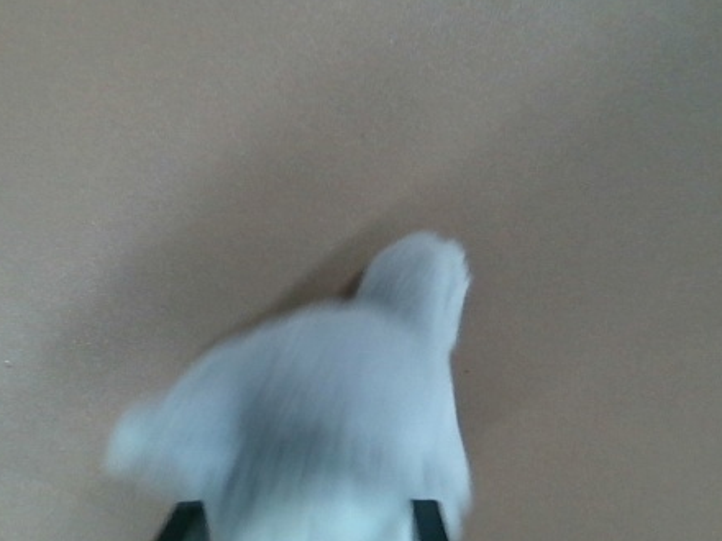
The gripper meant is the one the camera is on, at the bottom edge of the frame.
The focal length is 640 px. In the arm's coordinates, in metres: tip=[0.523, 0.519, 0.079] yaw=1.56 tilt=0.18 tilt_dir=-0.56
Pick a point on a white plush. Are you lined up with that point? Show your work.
White plush: pixel (312, 454)
Where the gripper would land: (307, 527)
Offset right in the image ~ 0.001 m
Offset up in the image ~ 0.017 m
Image right, in the arm's axes = (cos(yaw), sin(yaw)) = (cos(1.56), sin(1.56)) = (0.011, 1.000)
Image up, in the arm's axes = (-sin(yaw), cos(yaw)) = (-1.000, 0.011)
Move = offset right * image right + offset up * image up = 0.001 * (0.011, 1.000) + 0.017 * (-1.000, 0.011) = (-0.017, 0.001) m
Target = tip + move = (0.523, 0.519) + (-0.017, 0.001) = (0.506, 0.520) m
Length of the move = sqrt((-0.017)**2 + 0.001**2) = 0.017 m
Lined up (within 0.02 m)? 0.017 < 0.02, so yes
